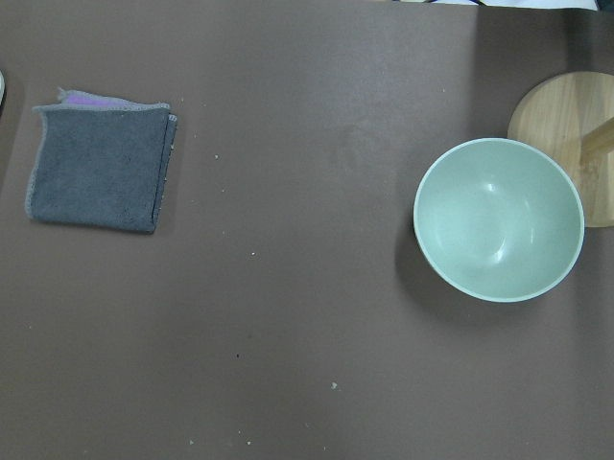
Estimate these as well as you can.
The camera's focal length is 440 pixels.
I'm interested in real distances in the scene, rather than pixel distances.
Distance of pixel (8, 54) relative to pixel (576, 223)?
565 millimetres.
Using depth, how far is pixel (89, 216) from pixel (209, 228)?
112 millimetres.
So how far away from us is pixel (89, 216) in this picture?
415 millimetres.
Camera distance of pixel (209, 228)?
418 millimetres.
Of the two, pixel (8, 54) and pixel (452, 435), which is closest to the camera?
Pixel (452, 435).
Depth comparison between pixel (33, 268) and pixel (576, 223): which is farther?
Pixel (33, 268).
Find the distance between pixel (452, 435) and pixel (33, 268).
408 millimetres.
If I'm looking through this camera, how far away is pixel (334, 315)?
400 millimetres.
